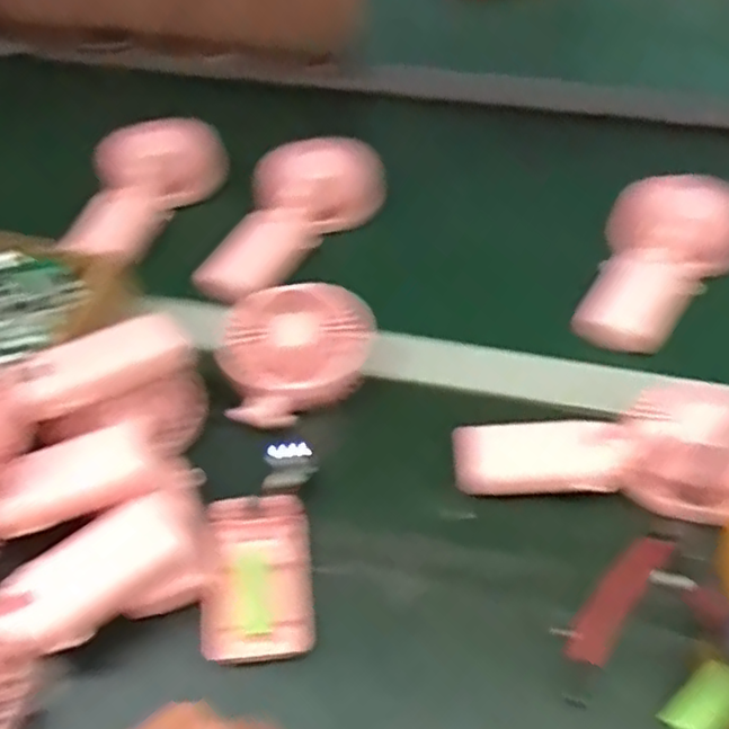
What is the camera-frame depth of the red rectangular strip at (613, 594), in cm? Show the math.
Edges: (653, 535), (575, 662)
Real size across the line of sight: about 8.5 cm
Size in pixels = sqrt((653 - 575)^2 + (662 - 535)^2) = 149 px
Focal length: about 730 px
Depth = focal length * real size / size in pixels = 730 * 8.5 / 149 = 41.6 cm
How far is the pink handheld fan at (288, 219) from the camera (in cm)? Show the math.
Edges: (192, 280), (375, 151)
Real size across the line of sight: about 19.0 cm
Size in pixels = sqrt((375 - 192)^2 + (280 - 151)^2) = 224 px
Depth = focal length * real size / size in pixels = 730 * 19.0 / 224 = 61.9 cm
